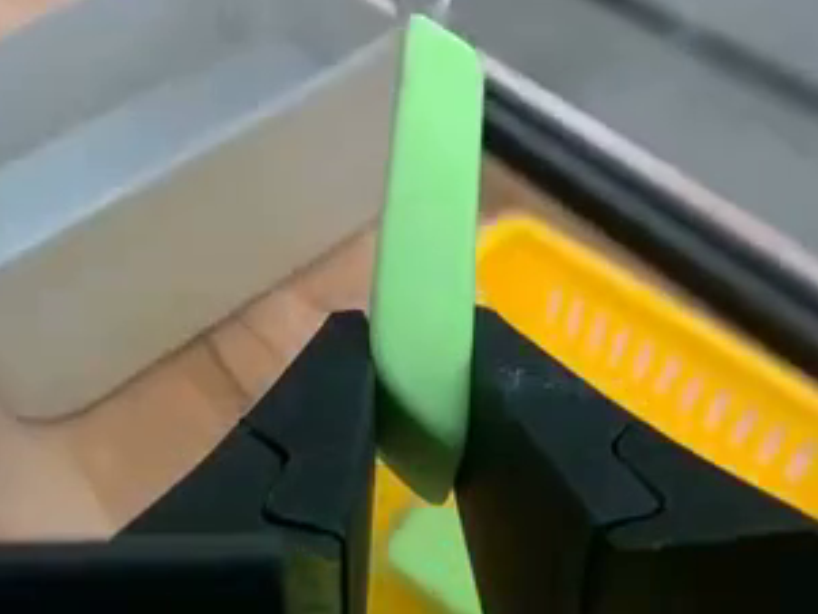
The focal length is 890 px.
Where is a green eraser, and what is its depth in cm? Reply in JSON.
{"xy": [428, 286], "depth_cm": 9.9}
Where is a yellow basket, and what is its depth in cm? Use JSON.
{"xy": [699, 381], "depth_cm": 21.6}
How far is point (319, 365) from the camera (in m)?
0.088
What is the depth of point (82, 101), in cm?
35.9
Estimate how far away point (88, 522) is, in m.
0.253
